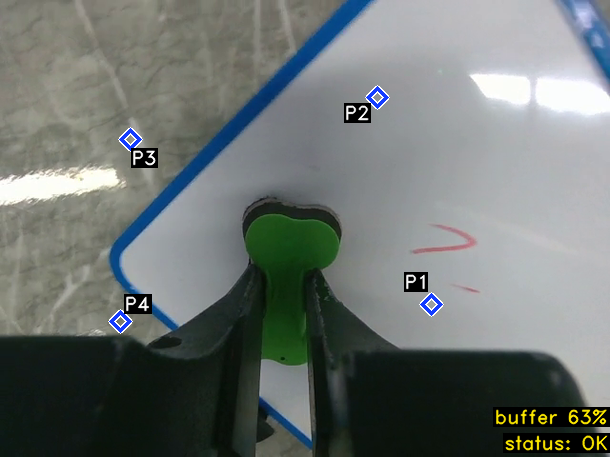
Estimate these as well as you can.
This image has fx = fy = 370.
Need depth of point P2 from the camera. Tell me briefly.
Roughly 13.6 centimeters from the viewpoint.
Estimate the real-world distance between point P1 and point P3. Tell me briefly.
Around 17.0 centimeters, point to point.
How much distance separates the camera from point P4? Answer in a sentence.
I'd estimate 19.8 centimeters.
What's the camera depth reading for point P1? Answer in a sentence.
That's 17.7 centimeters.
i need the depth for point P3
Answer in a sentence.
That's 18.8 centimeters.
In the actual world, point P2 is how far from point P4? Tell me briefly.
approx 17.0 centimeters
